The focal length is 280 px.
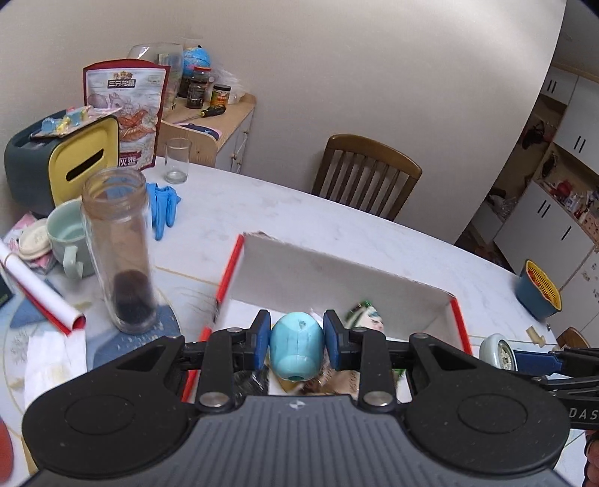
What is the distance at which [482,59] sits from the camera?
814mm

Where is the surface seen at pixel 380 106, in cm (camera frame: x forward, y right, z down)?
(103.2, 35.5, -60.2)

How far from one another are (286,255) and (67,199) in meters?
0.35

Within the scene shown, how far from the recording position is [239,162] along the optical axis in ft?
3.53

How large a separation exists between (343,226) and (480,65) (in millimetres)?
1087

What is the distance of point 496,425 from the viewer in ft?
0.13

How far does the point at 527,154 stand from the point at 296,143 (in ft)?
8.94

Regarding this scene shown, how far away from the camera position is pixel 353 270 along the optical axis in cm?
31.1

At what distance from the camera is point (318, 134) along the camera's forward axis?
1129mm

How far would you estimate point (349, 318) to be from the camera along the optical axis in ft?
1.08

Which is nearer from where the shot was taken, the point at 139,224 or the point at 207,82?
the point at 139,224

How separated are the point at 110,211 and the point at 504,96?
1512mm

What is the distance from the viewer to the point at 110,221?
6.99 inches

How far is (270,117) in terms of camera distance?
3.567 ft

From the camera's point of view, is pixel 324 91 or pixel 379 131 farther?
pixel 379 131

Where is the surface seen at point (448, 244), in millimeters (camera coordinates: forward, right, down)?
(659, 398, -14)

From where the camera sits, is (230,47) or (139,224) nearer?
(139,224)
